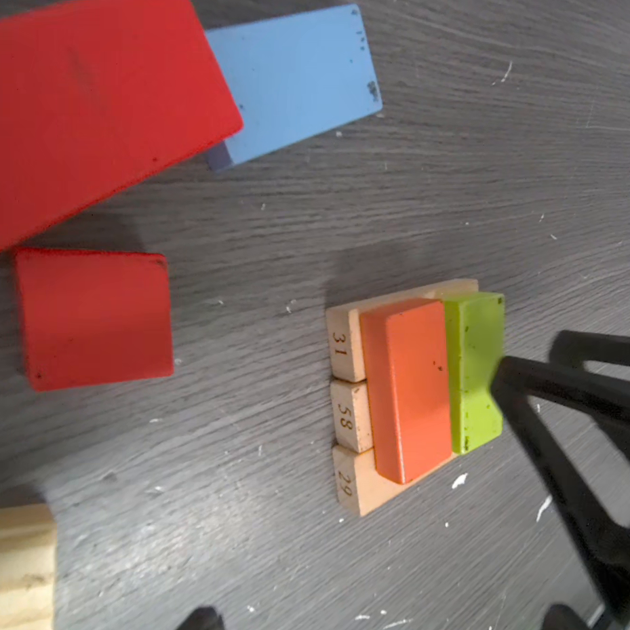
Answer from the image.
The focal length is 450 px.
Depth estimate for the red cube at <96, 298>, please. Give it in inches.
4.1
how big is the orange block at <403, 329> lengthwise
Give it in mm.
61
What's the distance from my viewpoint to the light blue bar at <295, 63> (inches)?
5.1
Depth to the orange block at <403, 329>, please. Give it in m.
0.155
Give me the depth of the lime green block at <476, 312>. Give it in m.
0.178
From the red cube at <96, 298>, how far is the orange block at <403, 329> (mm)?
90
